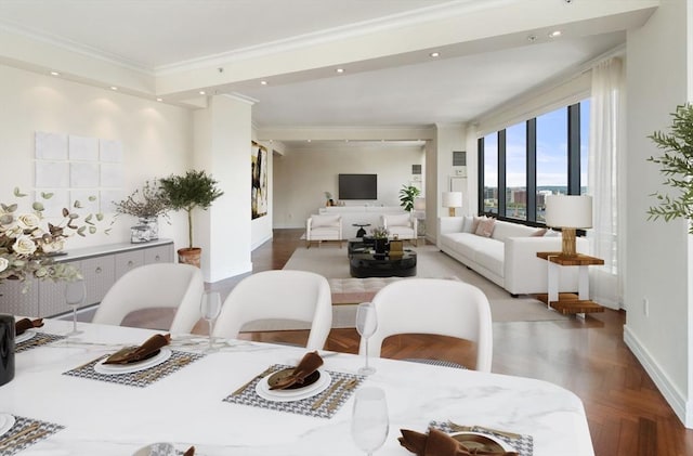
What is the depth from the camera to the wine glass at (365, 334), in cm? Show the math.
Edge pixels: (366, 302), (366, 376)
Real size across the view ≈ 22.4 cm
Apparent size = 376 - 302 = 74 px
Focal length ≈ 430 px
Depth = focal length × real size / apparent size = 430 × 22.4 / 74 = 130.2 cm
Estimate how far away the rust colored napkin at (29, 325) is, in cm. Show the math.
Edge pixels: (15, 330), (42, 319)
Real size across the view ≈ 11.6 cm
Apparent size = √((42 - 15)² + (330 - 319)²) = 29 px
Depth = focal length × real size / apparent size = 430 × 11.6 / 29 = 172.0 cm
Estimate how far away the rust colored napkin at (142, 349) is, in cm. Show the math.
Edge pixels: (103, 364), (170, 335)
Real size across the view ≈ 23.0 cm
Apparent size = √((170 - 103)² + (364 - 335)²) = 73 px
Depth = focal length × real size / apparent size = 430 × 23.0 / 73 = 135.5 cm
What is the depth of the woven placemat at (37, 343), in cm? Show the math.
Edge pixels: (15, 350), (63, 335)
Real size across the view ≈ 18.5 cm
Apparent size = √((63 - 15)² + (350 - 335)²) = 50 px
Depth = focal length × real size / apparent size = 430 × 18.5 / 50 = 159.1 cm
